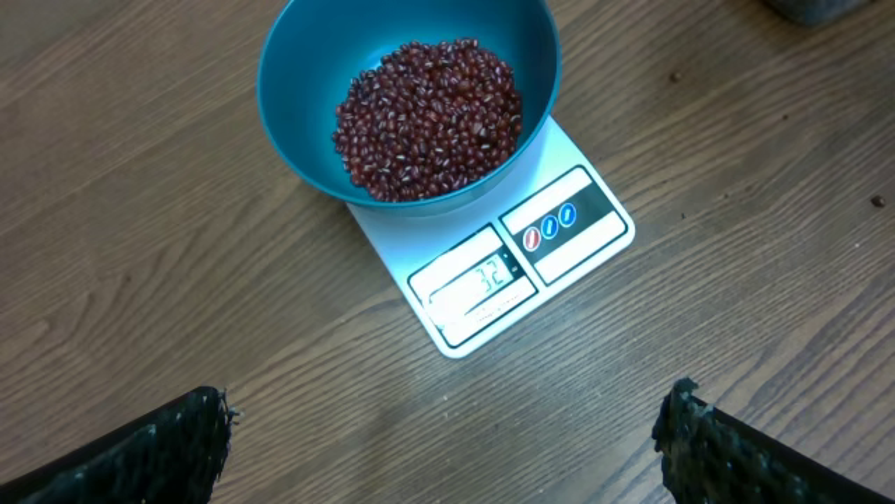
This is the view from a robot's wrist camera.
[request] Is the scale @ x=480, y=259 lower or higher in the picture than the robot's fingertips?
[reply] higher
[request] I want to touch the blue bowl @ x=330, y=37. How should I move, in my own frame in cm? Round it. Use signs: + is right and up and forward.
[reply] [-8, +7, +25]
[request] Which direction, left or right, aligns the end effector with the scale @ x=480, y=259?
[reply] right
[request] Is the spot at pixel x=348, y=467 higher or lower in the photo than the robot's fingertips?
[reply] lower
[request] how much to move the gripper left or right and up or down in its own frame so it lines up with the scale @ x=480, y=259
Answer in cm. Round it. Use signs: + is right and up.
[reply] [+2, -6]
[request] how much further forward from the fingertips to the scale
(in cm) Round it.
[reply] 20
